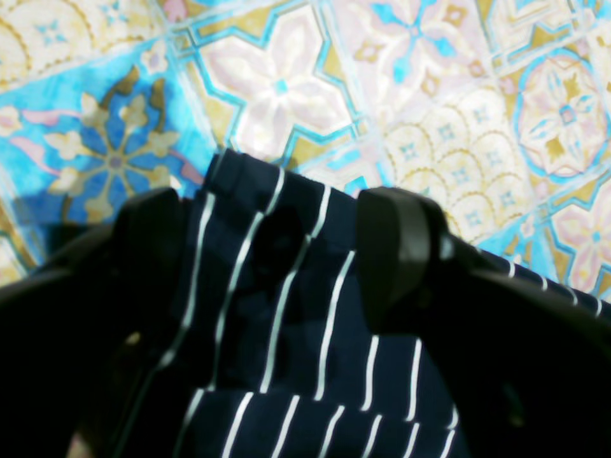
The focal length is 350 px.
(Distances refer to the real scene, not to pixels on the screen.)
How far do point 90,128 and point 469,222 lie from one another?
0.714 ft

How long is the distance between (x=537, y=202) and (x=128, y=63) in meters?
0.258

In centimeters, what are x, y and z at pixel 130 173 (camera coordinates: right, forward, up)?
(-8.3, 15.8, 2.6)

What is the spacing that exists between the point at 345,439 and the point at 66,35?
0.244m

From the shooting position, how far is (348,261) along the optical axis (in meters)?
0.183

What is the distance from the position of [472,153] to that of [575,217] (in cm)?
9.7

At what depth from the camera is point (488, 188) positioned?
0.227 m

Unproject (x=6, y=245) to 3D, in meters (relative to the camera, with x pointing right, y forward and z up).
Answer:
(-0.133, 0.143, -0.007)

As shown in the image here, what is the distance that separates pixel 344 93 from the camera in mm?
192

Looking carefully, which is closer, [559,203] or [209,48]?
[209,48]

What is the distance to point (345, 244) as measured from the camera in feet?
0.597

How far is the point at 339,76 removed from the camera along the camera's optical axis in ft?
0.626

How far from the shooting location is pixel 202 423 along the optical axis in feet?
0.540

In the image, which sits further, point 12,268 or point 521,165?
point 521,165

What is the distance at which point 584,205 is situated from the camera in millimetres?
255

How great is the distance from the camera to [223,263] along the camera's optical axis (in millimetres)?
162

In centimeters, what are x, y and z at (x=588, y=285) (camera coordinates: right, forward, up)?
(20.1, 26.0, -4.1)

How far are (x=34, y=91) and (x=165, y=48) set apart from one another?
0.202 feet

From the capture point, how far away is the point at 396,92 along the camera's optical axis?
0.203 metres

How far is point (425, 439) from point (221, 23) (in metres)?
0.258

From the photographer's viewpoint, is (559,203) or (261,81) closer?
(261,81)
